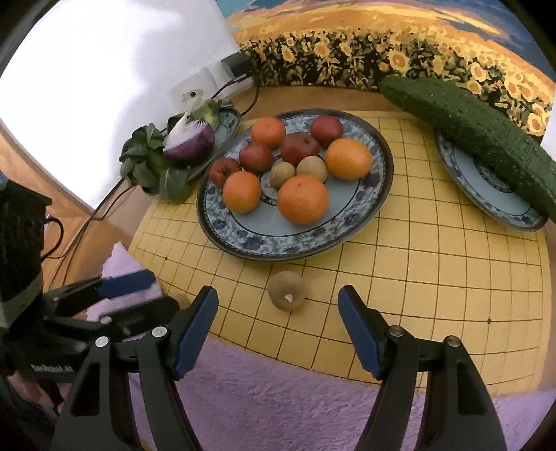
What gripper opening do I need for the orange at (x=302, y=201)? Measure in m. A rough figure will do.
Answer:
Measured across, the orange at (x=302, y=201) comes to 0.03 metres.
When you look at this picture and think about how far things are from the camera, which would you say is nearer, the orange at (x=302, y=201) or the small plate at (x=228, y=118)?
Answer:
Checking the orange at (x=302, y=201) against the small plate at (x=228, y=118), the one with less depth is the orange.
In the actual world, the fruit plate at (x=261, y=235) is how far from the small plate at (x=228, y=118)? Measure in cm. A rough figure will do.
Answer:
distance from the fruit plate at (x=261, y=235) to the small plate at (x=228, y=118) is roughly 22 centimetres
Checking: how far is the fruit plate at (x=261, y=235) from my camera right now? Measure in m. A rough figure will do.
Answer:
The z-distance from the camera to the fruit plate at (x=261, y=235) is 0.16 metres.
